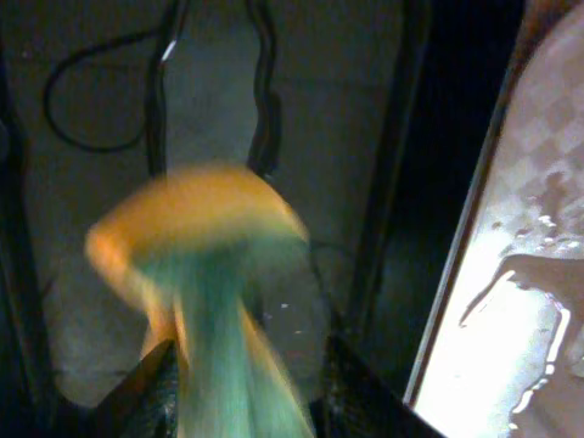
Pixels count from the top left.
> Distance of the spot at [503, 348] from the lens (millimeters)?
234
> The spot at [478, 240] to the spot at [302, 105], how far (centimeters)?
11
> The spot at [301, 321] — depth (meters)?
0.20
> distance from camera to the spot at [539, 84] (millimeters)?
171
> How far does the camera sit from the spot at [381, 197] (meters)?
0.18
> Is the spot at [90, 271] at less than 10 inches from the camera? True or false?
True
